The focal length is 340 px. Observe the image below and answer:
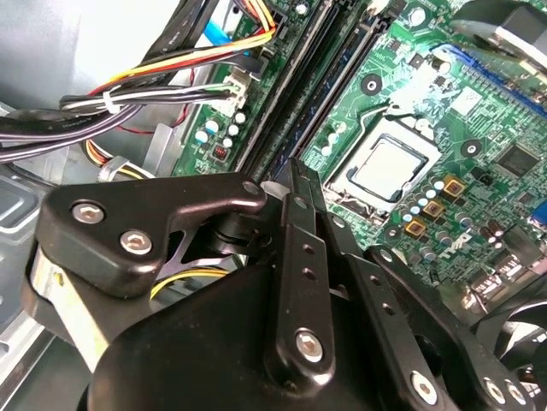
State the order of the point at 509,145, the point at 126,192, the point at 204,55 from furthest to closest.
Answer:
the point at 509,145, the point at 204,55, the point at 126,192

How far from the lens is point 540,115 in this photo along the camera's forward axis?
0.193m

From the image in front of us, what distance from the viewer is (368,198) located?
0.224 metres

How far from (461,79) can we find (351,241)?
0.130 metres

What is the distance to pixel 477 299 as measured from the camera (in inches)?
10.17

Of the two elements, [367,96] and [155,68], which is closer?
[155,68]

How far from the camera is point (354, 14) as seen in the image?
0.556 ft

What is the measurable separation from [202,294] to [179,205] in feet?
0.092

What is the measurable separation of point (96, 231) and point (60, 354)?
0.202m

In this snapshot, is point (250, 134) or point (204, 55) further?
point (250, 134)

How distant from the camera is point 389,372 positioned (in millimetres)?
68

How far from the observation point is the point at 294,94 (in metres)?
0.189

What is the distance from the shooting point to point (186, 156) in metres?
0.225

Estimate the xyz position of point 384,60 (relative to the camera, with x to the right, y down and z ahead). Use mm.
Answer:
(61, -78, 184)

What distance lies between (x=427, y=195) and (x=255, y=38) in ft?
0.472

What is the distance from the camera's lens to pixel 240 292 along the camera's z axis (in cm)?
7.9

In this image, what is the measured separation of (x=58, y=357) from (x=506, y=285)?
31.7 cm

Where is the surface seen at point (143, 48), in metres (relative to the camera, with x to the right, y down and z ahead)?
(-0.079, -0.095, 0.206)

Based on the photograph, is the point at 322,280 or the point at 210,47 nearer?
the point at 322,280

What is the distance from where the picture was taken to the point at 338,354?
74 millimetres

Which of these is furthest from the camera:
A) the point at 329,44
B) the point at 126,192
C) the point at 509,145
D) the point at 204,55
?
the point at 509,145

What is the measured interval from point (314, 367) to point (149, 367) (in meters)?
0.029

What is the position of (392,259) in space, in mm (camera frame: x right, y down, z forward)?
(44, 21, 125)
